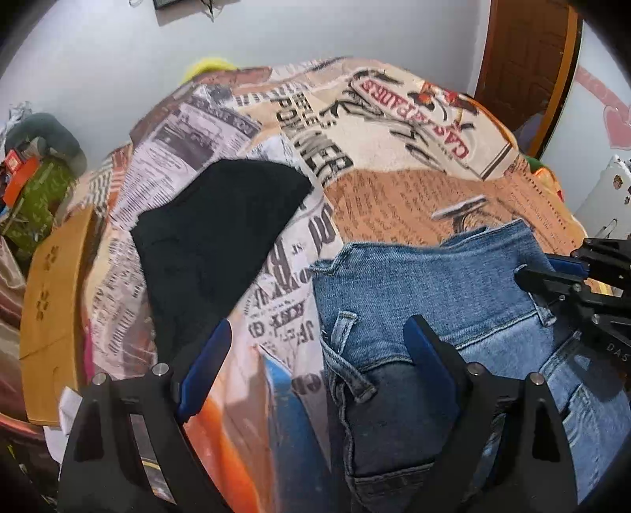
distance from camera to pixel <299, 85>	43 centimetres
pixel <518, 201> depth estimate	28 centimetres
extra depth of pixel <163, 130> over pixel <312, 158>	13 centimetres
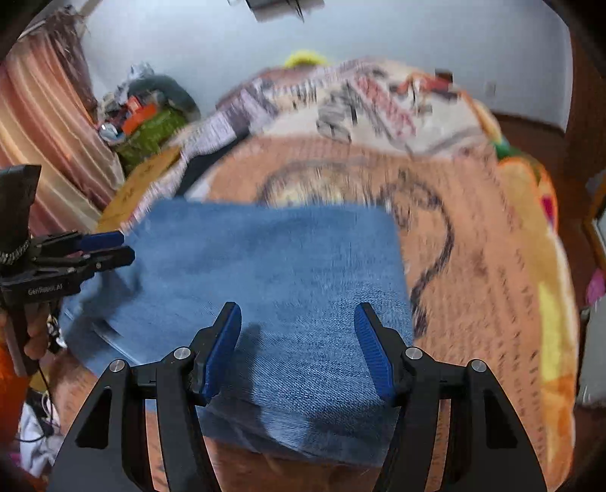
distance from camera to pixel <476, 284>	17 centimetres
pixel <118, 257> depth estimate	17 centimetres
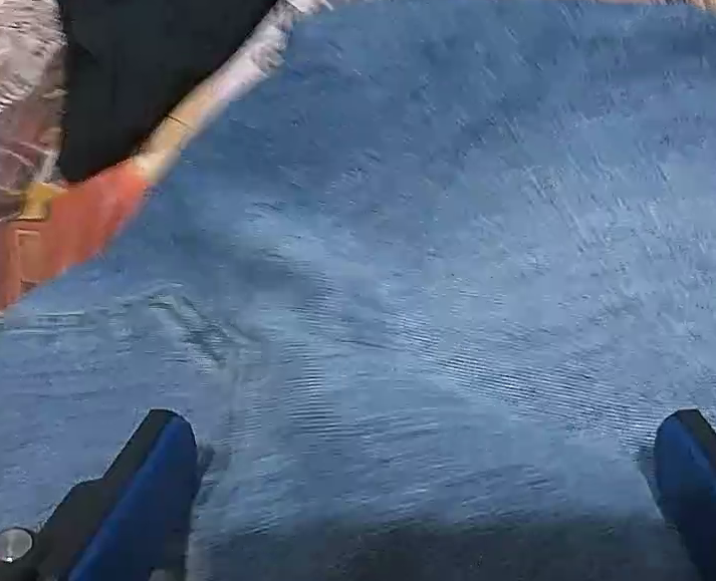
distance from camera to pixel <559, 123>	17 centimetres
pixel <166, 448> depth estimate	10 centimetres
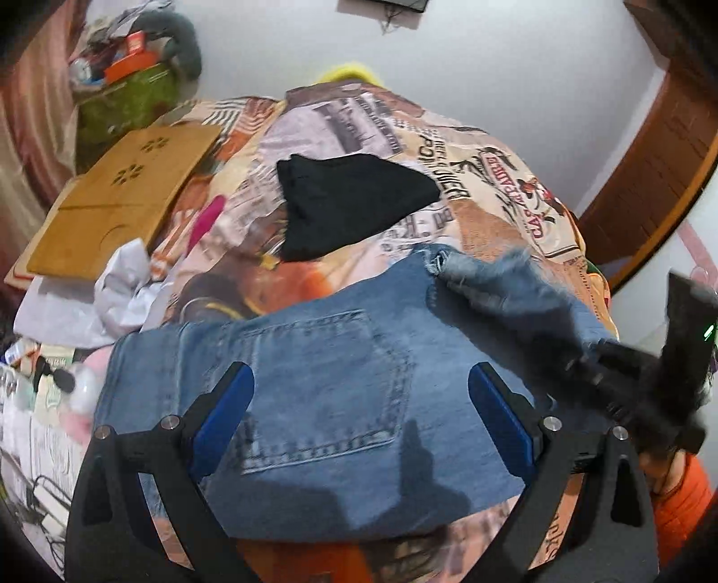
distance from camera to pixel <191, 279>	26 centimetres
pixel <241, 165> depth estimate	44 centimetres
